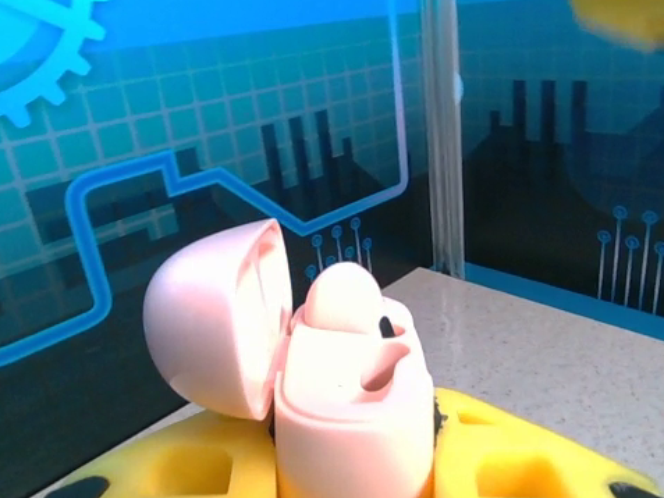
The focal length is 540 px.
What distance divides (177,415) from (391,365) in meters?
0.61

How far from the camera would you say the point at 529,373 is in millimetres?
628

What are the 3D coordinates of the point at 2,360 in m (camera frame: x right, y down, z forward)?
(-0.305, 0.103, 0.513)

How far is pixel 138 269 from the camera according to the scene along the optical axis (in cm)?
58.3

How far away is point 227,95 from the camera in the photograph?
24.00 inches

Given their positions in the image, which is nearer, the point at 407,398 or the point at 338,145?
the point at 407,398

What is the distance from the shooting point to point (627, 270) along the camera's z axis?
722mm

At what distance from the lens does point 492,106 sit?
2.575 feet

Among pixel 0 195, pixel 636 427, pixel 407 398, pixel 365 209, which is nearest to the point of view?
pixel 407 398

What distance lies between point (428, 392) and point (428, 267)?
34.58 inches

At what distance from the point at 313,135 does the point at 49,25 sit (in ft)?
1.07

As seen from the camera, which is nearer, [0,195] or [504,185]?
[0,195]

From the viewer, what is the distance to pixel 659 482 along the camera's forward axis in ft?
1.55

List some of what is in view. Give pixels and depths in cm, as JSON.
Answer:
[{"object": "pale pink charging case", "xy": [352, 433], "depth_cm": 5.8}]

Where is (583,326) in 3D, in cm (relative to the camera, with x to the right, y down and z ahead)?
(32.8, 10.0, 69.8)

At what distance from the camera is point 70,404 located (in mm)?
564

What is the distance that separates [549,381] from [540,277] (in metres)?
0.26

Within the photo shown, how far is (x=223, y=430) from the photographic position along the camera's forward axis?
7.2 cm
